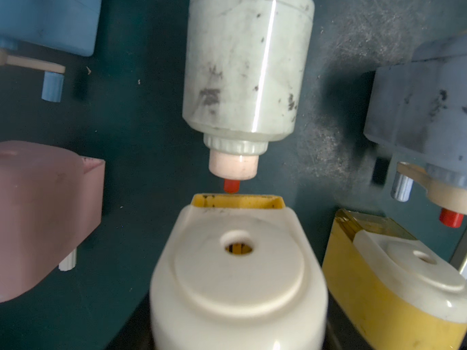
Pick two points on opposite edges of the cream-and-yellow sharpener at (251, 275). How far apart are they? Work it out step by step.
True size: about 4.9 cm
Edges: (152, 275), (323, 275)
Size in pixels = 323 - 152 = 171 px
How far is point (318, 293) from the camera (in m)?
0.06
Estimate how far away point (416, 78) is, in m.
0.12
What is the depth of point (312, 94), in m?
0.17
